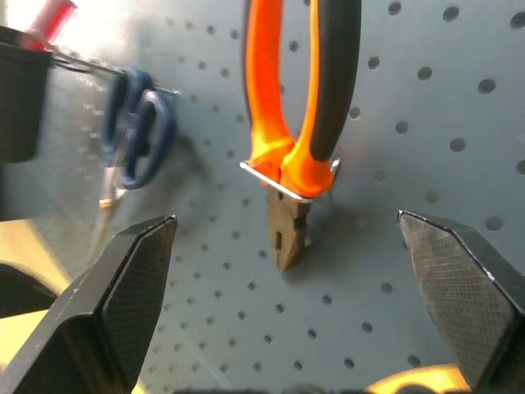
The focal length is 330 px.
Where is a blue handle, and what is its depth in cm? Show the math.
Location: (153, 116)
Edge pixels: (134, 188), (162, 95)
Size in pixels = √((162 - 134)² + (188 - 95)²) = 97 px
Physical size ≈ 7.0 cm
Distance from the camera = focal length · physical size / size in pixels = 330 · 7.0 / 97 = 23.8 cm
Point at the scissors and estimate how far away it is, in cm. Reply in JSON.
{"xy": [141, 126], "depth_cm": 22.9}
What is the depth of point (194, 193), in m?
0.234
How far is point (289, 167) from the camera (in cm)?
12.8
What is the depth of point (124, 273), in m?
0.069
